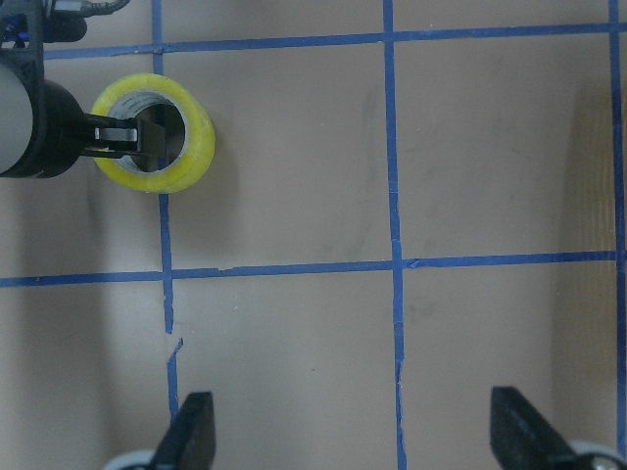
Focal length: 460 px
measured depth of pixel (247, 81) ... 0.479 m
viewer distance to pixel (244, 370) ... 0.485 m
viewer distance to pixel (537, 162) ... 0.475 m
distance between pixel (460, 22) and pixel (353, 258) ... 0.271 m
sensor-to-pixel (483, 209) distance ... 0.478 m
